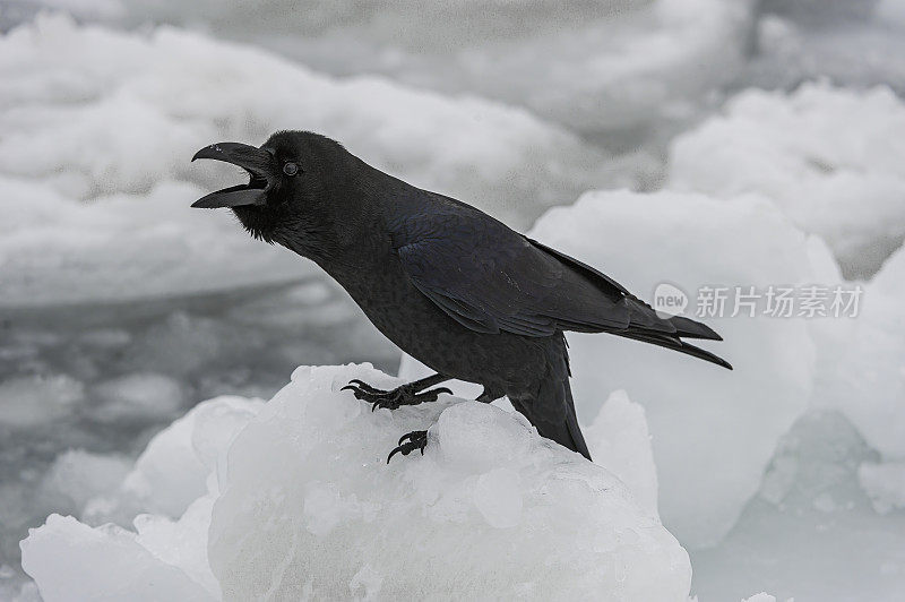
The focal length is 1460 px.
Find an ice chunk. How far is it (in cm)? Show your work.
Pixel: (687, 388)
Opposite edges: (663, 191), (734, 521)
Apparent size = √((734 − 663)² + (521 − 191)²) = 338 px
Real size ≈ 35.0 cm
Depth = focal length × real size ÷ apparent size = 1460 × 35.0 ÷ 338 = 151.2 cm
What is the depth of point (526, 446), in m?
1.042
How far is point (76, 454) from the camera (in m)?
1.676
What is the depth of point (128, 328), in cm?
180.4
